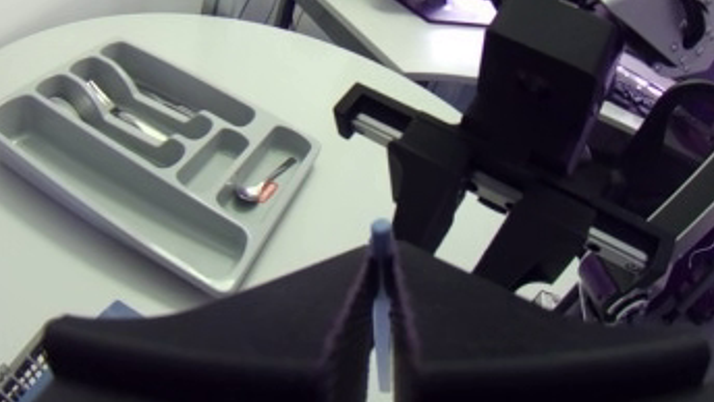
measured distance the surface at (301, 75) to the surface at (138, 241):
50.4 cm.
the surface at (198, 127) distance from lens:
57.3 cm.
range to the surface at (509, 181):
18.3 cm.
